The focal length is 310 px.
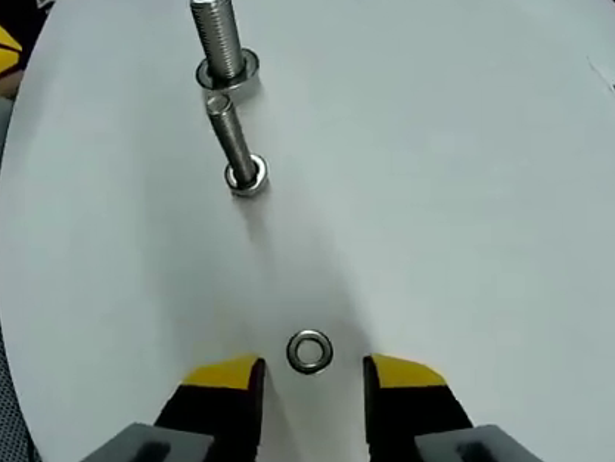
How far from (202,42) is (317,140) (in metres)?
0.077

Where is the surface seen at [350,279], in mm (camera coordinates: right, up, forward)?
(18, -21, 129)

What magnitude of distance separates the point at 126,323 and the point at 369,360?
0.356ft

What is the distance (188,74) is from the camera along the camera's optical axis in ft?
0.553

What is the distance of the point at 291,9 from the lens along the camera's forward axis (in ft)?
0.620

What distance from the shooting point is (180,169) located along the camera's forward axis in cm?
14.7

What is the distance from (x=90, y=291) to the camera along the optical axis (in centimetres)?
12.7

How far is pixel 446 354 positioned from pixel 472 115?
132mm

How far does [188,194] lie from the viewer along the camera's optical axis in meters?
0.143

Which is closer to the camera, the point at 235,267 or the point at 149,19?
the point at 235,267

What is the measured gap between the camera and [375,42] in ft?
0.575

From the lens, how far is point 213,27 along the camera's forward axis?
0.115m

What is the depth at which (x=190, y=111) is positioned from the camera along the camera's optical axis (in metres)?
0.159

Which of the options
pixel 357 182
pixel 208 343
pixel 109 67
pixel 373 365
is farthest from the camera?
pixel 109 67

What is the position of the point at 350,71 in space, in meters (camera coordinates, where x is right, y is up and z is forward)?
(0.026, 0.094, 0.166)

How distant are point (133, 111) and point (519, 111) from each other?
0.248 metres

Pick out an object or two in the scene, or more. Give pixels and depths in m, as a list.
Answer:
- thick bolt (219, 37): 0.122 m
- white table (475, 164): 0.146 m
- small steel washer (308, 352): 0.120 m
- thin threaded stud (233, 142): 0.105 m
